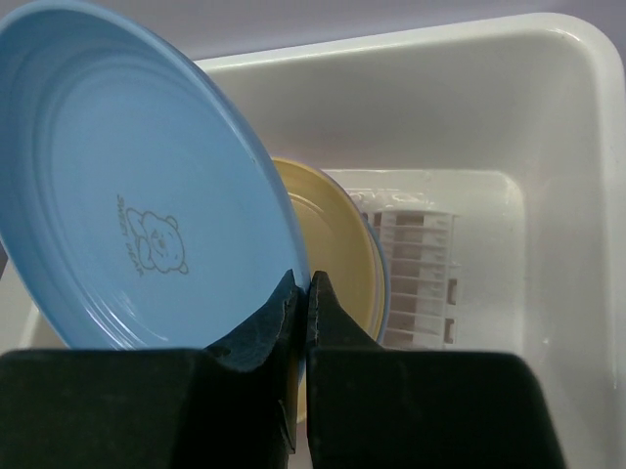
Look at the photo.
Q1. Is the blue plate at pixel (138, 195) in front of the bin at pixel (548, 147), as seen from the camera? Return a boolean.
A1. True

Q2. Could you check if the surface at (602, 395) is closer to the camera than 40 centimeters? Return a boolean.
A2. True

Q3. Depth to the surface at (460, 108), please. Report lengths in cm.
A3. Estimated at 25.5 centimeters.

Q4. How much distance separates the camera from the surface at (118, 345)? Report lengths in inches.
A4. Around 8.2 inches.

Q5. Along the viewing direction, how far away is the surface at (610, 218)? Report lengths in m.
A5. The camera is 0.177 meters from the surface at (610, 218).

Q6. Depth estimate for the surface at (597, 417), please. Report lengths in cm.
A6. I'd say 17.5 centimeters.

